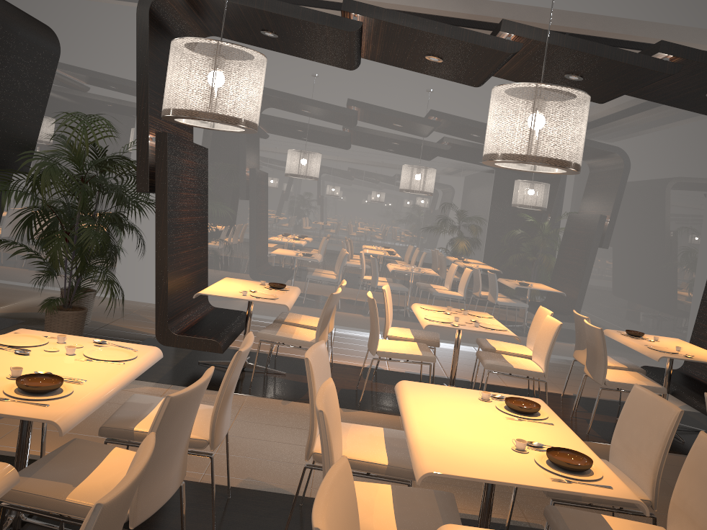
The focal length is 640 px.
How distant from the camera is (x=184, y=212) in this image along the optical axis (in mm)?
5486

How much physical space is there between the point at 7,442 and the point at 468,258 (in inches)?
221

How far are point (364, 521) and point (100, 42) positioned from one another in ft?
23.9

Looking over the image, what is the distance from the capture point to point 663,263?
316 inches

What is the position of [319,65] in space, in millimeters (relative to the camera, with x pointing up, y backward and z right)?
(2487, -7790, -423)

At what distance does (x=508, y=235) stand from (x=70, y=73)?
5.85m

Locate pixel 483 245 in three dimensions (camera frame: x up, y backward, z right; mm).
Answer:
(251, -7995, 1632)

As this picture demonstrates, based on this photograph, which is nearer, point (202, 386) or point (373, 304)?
point (202, 386)

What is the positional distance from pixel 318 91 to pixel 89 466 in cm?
611

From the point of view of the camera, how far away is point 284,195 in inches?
312

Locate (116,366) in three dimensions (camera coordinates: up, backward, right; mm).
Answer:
(-454, -2910, -1069)

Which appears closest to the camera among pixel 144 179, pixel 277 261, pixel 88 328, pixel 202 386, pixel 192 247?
pixel 202 386

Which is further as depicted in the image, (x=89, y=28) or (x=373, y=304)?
(x=89, y=28)

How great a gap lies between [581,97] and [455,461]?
8.34 ft

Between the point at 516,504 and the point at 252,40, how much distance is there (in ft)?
15.0

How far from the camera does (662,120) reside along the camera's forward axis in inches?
309

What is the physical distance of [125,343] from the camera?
331 centimetres

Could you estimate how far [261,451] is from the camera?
4055 mm

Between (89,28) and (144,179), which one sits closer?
(144,179)

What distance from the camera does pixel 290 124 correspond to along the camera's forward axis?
786 centimetres

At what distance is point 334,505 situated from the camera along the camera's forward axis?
65.2 inches

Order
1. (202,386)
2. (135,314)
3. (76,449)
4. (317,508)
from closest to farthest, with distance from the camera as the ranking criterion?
(317,508) < (202,386) < (76,449) < (135,314)

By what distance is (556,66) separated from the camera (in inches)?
213
